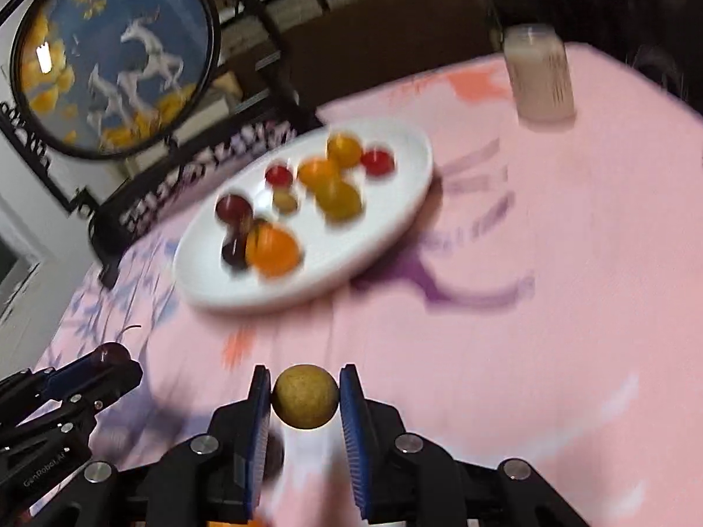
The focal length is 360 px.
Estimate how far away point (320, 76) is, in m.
1.003
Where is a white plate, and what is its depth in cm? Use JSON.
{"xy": [197, 271], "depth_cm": 32.8}
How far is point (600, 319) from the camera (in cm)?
14.1
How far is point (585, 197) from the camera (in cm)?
19.2
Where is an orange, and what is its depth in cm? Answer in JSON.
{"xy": [313, 172], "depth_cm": 32.7}
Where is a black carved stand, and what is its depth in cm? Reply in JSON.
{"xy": [269, 119], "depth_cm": 45.1}
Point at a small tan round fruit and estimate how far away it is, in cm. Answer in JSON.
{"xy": [304, 390], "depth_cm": 11.9}
